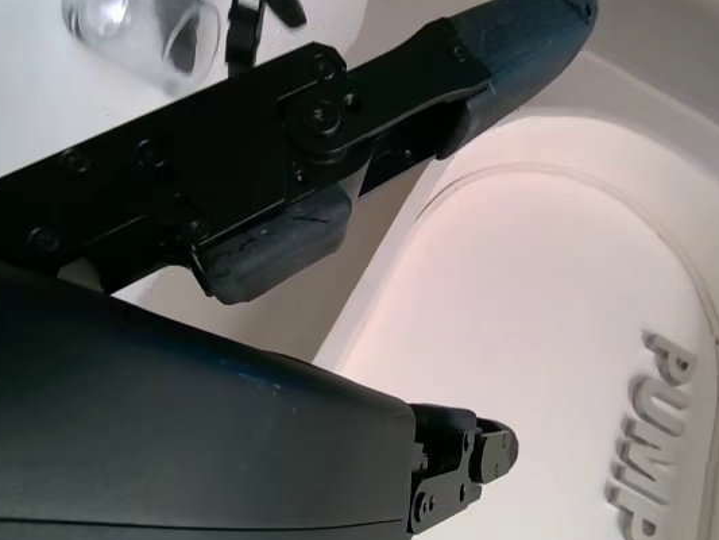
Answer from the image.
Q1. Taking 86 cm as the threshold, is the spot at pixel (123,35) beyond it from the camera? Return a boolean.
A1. False

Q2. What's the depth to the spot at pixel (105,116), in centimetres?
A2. Approx. 46.3 cm.

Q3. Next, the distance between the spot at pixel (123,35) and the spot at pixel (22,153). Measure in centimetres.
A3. Approx. 11.4 cm.

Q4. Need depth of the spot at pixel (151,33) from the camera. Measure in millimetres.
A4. Approx. 398 mm.

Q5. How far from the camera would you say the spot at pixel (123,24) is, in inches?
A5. Approx. 15.2 in.

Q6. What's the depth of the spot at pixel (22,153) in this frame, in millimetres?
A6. Approx. 395 mm.

